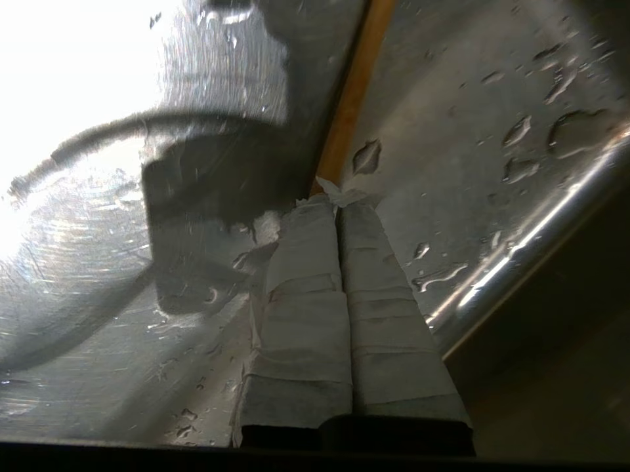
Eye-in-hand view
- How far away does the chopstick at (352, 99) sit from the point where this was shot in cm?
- It's about 12.5cm away.
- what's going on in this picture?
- a gripper with two fingers wrapped in whitish tape is reaching into a wet, scratched metal basin that looks like a sink, with a thin wooden stick at its fingertips.
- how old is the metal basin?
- i can't tell its age from a photo.
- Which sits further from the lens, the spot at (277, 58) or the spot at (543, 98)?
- The farther one is the spot at (543, 98).
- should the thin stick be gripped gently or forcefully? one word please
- gently
